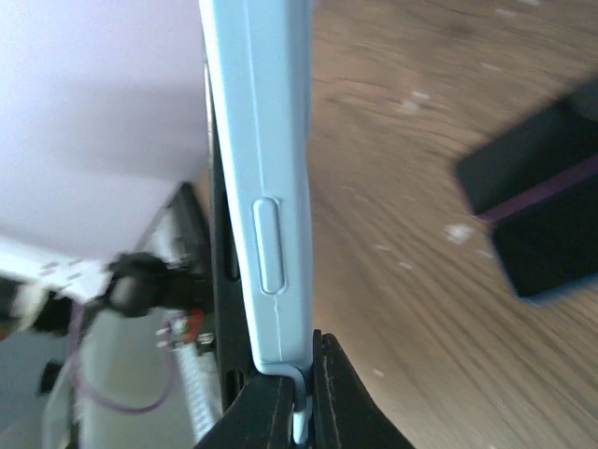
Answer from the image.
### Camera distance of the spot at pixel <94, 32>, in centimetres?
58.9 centimetres

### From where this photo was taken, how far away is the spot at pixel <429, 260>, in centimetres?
33.4 centimetres

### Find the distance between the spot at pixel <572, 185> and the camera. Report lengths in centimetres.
26.4 centimetres

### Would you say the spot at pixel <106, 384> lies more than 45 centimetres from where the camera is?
Yes

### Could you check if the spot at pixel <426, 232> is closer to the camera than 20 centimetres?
No

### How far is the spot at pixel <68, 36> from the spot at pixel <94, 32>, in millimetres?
39 millimetres

